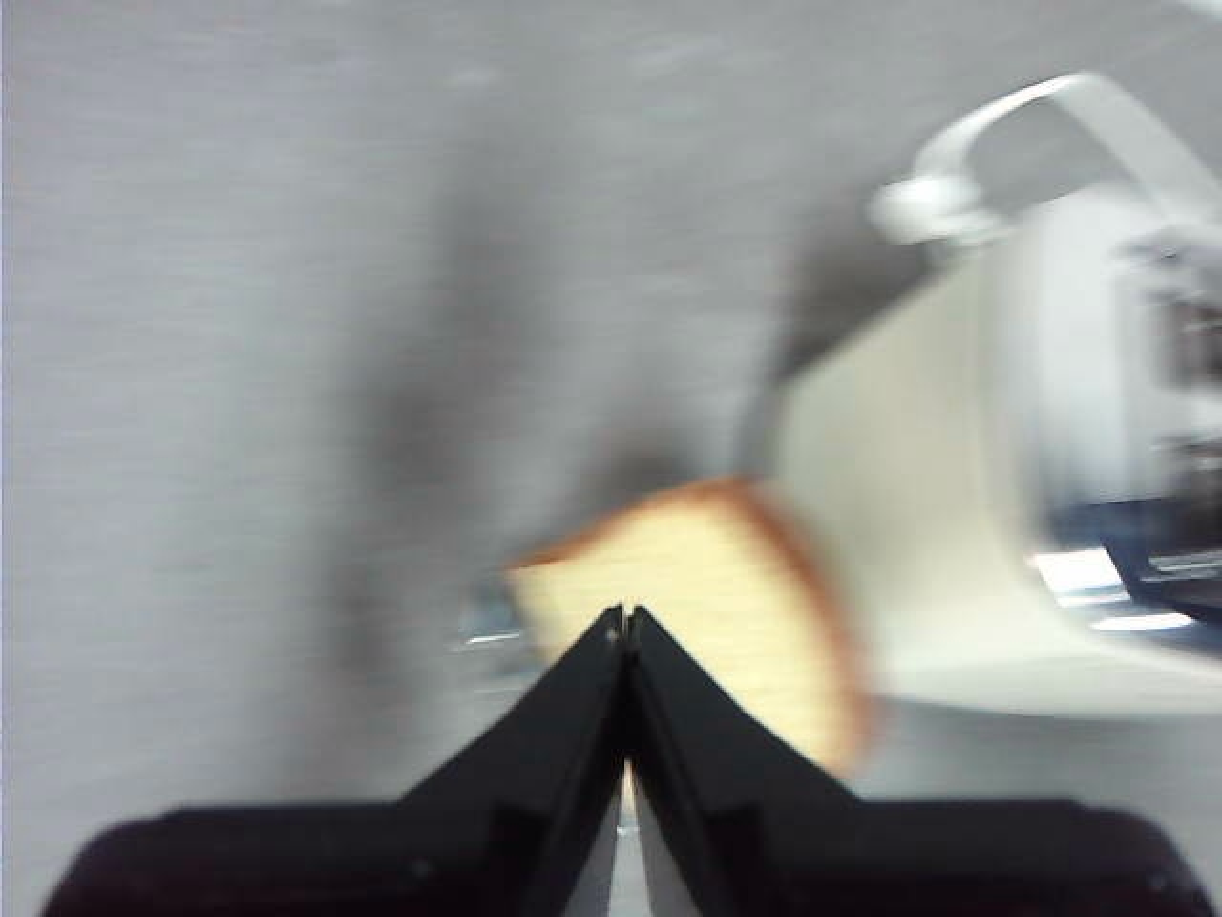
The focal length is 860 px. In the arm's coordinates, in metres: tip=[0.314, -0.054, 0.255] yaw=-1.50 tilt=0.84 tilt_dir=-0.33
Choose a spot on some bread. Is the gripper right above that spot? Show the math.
Bread: pixel (711, 602)
Spot straight below the gripper: (385, 752)
Offset right in the image ≈ 0.074 m
Offset up in the image ≈ 0.035 m
Image right, in the arm's axes = (cos(yaw), sin(yaw)) = (cos(-1.50), sin(-1.50)) = (0.071, -0.997)
Image up, in the arm's axes = (-sin(yaw), cos(yaw)) = (0.997, 0.071)
Move = offset right * image right + offset up * image up = 0.074 * (0.071, -0.997) + 0.035 * (0.997, 0.071) = (0.040, -0.071) m
Target = tip + move = (0.314, -0.054) + (0.040, -0.071) = (0.354, -0.125) m
Distance to move = sqrt(0.040^2 + (-0.071)^2) = 0.081 m
Lined up (within 0.02 m)? 0.081 >= 0.02, so no
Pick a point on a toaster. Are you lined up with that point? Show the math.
Toaster: pixel (955, 518)
Spot straight below the gripper: (385, 752)
Offset right in the image ≈ 0.131 m
Offset up in the image ≈ 0.055 m
Image right, in the arm's axes = (cos(yaw), sin(yaw)) = (cos(-1.50), sin(-1.50)) = (0.071, -0.997)
Image up, in the arm's axes = (-sin(yaw), cos(yaw)) = (0.997, 0.071)
Move = offset right * image right + offset up * image up = 0.131 * (0.071, -0.997) + 0.055 * (0.997, 0.071) = (0.064, -0.127) m
Target = tip + move = (0.314, -0.054) + (0.064, -0.127) = (0.378, -0.181) m
Distance to move = sqrt(0.064^2 + (-0.127)^2) = 0.142 m
Lined up (within 0.02 m)? 0.142 >= 0.02, so no
